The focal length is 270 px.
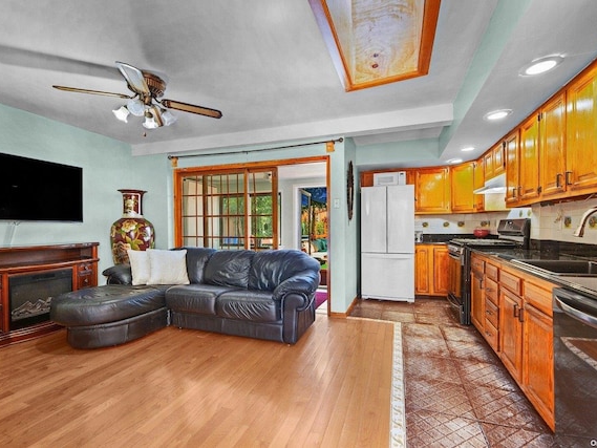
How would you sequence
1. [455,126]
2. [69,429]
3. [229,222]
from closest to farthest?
[69,429] → [455,126] → [229,222]

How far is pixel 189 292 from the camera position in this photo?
2.95 metres

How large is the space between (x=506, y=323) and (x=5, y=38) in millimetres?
4264

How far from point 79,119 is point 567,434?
5166mm

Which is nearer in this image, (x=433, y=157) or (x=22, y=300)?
(x=22, y=300)

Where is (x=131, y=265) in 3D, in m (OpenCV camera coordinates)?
(-2.08, 0.53, 3.39)

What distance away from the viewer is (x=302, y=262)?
3195 mm

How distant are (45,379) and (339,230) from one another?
3066mm

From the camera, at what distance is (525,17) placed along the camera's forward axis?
1249mm

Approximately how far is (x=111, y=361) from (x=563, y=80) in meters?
4.14

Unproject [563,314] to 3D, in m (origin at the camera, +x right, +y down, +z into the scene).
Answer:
(1.24, 0.42, 1.21)

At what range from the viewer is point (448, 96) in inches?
106

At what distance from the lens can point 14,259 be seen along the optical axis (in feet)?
10.1

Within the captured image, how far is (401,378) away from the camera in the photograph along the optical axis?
6.70 ft

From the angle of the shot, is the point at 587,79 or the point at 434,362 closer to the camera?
the point at 587,79

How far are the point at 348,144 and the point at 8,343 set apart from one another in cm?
438

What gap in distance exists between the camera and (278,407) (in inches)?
68.0

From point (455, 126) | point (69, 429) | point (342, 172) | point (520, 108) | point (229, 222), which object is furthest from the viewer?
point (229, 222)

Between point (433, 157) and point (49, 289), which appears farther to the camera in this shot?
point (433, 157)

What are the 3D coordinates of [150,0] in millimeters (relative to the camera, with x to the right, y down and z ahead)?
(-873, -1323, 1597)

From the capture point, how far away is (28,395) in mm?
1906

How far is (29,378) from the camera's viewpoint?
212 cm

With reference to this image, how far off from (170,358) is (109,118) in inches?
118
